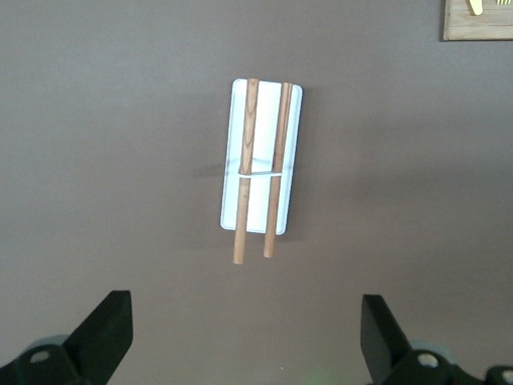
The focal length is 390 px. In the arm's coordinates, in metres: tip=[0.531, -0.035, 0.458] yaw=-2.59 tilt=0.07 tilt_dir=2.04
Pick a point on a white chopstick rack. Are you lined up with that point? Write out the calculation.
White chopstick rack: at (262, 152)
Where the gripper would land: (265, 175)
Gap right in the picture ≈ -0.005 m
Gap up in the picture ≈ 0.024 m
Picture right, in the arm's axes = (cos(yaw), sin(yaw)) = (cos(-2.59), sin(-2.59)) = (-0.852, -0.524)
Picture up, in the arm's axes = (-sin(yaw), cos(yaw)) = (0.524, -0.852)
Move = gap right * picture right + gap up * picture up = -0.005 * (-0.852, -0.524) + 0.024 * (0.524, -0.852) = (0.017, -0.018) m
New position = tip + move = (0.531, -0.035) + (0.017, -0.018) = (0.548, -0.053) m
Length of the move = sqrt(0.017^2 + (-0.018)^2) = 0.025 m
Lined up (within 0.02 m)? 0.025 >= 0.02, so no
